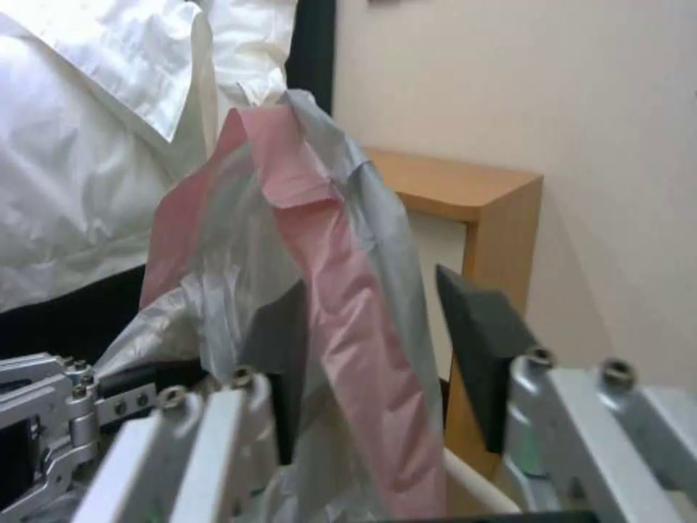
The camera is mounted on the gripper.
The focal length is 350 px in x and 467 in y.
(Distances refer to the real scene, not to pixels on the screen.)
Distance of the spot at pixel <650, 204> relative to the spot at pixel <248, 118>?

63 centimeters.

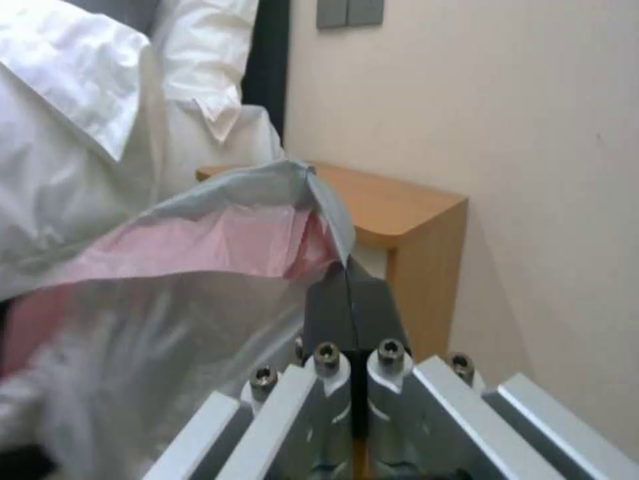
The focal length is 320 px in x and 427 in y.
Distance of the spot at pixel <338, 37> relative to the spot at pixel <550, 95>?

43 centimeters.

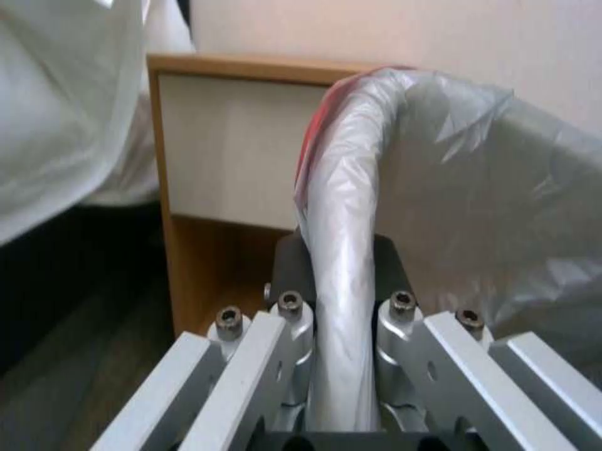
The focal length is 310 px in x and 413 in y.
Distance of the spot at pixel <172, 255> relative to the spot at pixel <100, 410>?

25 centimeters.

